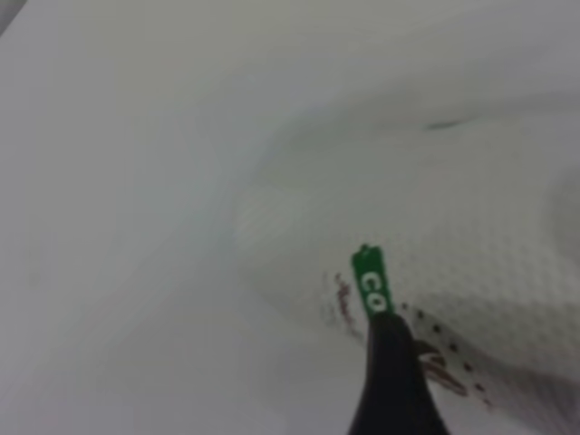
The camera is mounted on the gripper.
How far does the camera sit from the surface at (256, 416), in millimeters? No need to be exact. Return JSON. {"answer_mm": 258}
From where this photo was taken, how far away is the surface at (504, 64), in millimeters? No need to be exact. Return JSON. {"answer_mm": 198}
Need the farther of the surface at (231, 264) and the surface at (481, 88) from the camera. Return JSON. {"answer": "surface at (231, 264)"}
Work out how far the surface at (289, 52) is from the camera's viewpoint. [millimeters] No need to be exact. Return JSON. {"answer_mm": 248}
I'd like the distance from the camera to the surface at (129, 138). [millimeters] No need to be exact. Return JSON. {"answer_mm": 307}
